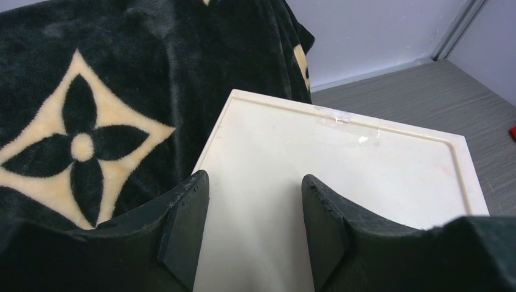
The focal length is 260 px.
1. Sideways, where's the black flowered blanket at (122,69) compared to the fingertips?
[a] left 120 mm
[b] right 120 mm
[a] left 120 mm
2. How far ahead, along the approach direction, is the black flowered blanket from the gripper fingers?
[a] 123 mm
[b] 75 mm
[a] 123 mm
